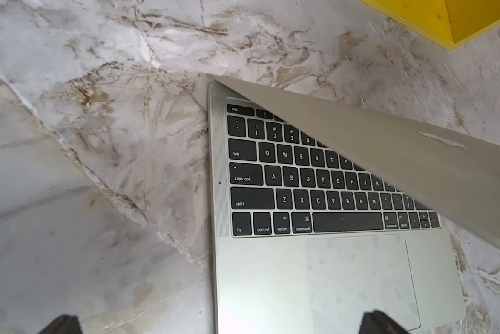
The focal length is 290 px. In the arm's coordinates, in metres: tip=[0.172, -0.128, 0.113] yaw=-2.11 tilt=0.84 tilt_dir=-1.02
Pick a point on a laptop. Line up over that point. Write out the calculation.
Laptop: at (336, 182)
Spot straight below the gripper: (148, 289)
Offset right in the image: about 0.174 m
Offset up in the image: about 0.079 m
Image right, in the arm's axes = (cos(yaw), sin(yaw)) = (cos(-2.11), sin(-2.11)) = (-0.513, -0.858)
Image up, in the arm's axes = (-sin(yaw), cos(yaw)) = (0.858, -0.513)
Move = offset right * image right + offset up * image up = 0.174 * (-0.513, -0.858) + 0.079 * (0.858, -0.513) = (-0.021, -0.190) m
New position = tip + move = (0.172, -0.128) + (-0.021, -0.190) = (0.151, -0.318) m
Distance to move = sqrt((-0.021)^2 + (-0.190)^2) = 0.191 m
Already lined up (within 0.02 m)? 0.191 >= 0.02, so no
